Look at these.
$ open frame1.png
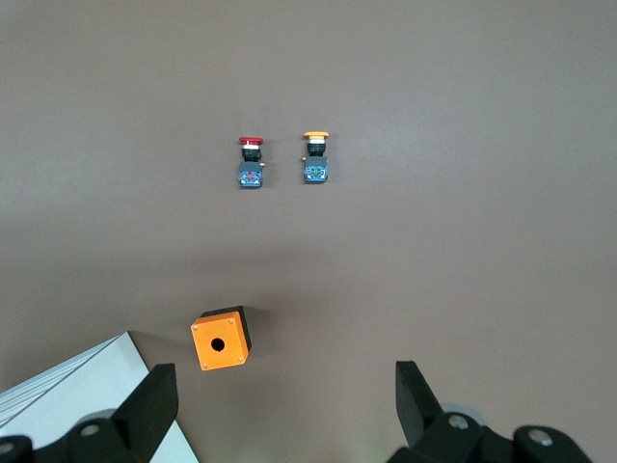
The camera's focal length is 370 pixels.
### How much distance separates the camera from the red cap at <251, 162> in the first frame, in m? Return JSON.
{"answer_m": 0.584}

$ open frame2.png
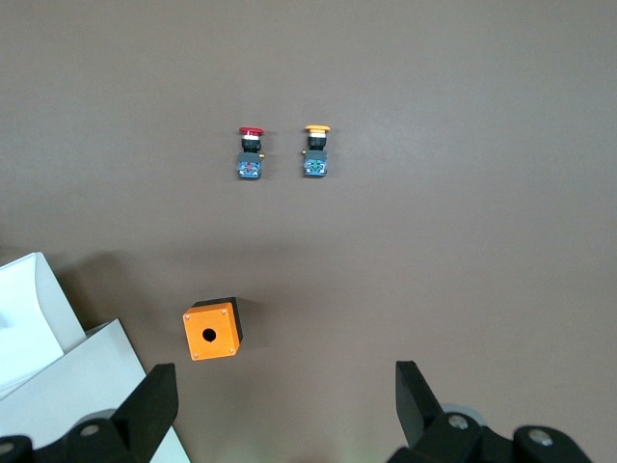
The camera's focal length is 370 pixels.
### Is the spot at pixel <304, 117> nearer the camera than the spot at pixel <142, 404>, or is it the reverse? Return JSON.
{"answer": "spot at pixel <142, 404>"}

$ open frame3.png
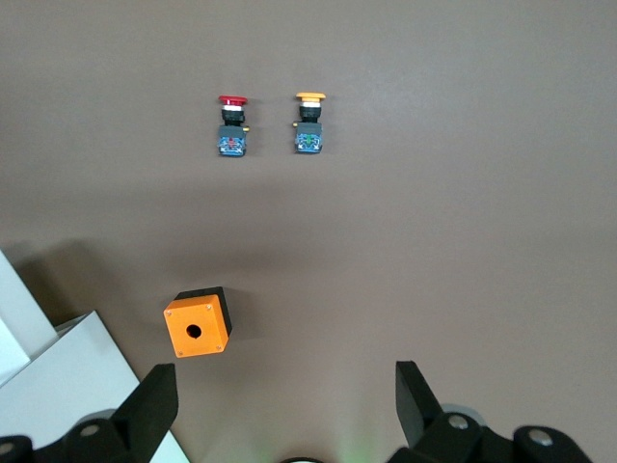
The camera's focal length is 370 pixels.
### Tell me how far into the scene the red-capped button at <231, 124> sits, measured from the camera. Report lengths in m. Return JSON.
{"answer_m": 0.499}

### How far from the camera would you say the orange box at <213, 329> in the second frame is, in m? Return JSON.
{"answer_m": 0.579}

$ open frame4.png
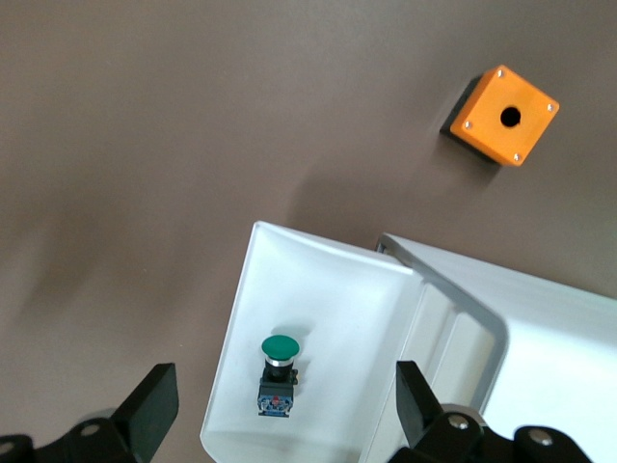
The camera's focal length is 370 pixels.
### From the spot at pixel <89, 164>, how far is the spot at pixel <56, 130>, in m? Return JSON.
{"answer_m": 0.052}

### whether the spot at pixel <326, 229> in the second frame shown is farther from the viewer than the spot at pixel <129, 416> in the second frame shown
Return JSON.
{"answer": true}

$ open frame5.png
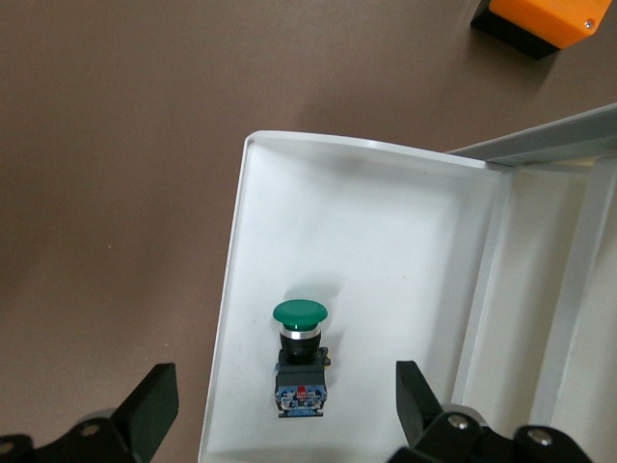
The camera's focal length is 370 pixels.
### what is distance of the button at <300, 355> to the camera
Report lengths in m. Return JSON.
{"answer_m": 0.257}

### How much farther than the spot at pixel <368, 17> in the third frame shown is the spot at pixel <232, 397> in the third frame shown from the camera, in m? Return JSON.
{"answer_m": 0.151}

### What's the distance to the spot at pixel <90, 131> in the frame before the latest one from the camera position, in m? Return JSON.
{"answer_m": 0.429}

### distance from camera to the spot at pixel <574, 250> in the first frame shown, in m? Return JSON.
{"answer_m": 0.614}

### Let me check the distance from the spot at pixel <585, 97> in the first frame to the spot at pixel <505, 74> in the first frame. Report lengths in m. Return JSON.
{"answer_m": 0.132}

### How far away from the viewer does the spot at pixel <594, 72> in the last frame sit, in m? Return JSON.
{"answer_m": 0.353}

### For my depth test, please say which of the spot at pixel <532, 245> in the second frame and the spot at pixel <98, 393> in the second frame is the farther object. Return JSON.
{"answer": "spot at pixel <532, 245> in the second frame"}

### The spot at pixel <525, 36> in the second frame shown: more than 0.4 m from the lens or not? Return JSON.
{"answer": true}

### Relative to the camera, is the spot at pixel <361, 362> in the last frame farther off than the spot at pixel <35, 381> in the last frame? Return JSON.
{"answer": false}

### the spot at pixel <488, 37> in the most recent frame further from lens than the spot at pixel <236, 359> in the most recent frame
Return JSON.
{"answer": true}

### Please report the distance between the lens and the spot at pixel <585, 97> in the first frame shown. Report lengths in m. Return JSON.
{"answer_m": 0.583}

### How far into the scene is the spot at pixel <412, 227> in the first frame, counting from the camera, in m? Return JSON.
{"answer_m": 0.617}

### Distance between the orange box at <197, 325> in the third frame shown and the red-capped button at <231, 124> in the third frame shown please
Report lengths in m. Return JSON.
{"answer_m": 0.283}

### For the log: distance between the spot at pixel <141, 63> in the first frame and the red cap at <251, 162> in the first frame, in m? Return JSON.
{"answer_m": 0.244}

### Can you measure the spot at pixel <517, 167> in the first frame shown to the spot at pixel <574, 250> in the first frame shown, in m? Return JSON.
{"answer_m": 0.171}

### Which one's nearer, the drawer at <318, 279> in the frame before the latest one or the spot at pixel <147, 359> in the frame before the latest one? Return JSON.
{"answer": "drawer at <318, 279> in the frame before the latest one"}

